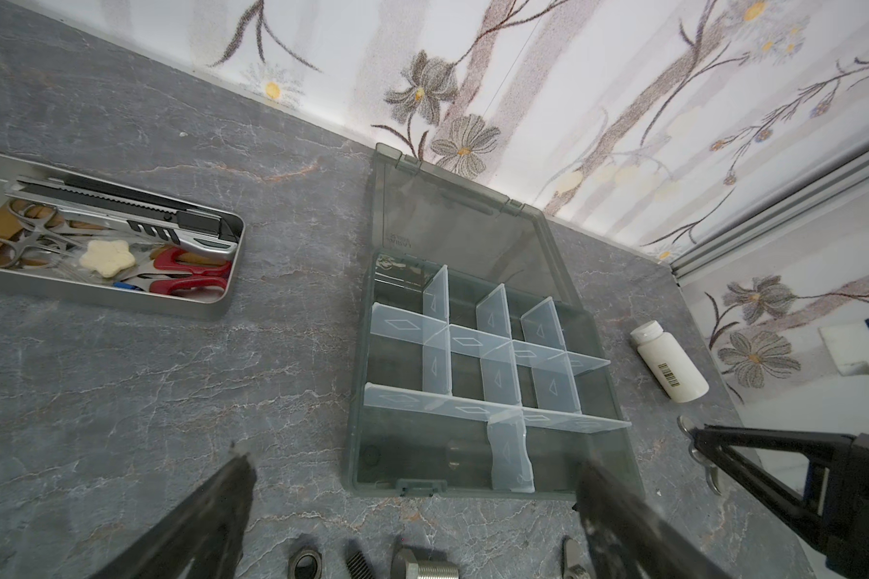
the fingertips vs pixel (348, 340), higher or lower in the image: lower
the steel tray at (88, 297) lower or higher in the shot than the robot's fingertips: higher
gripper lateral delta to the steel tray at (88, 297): 23 cm to the left
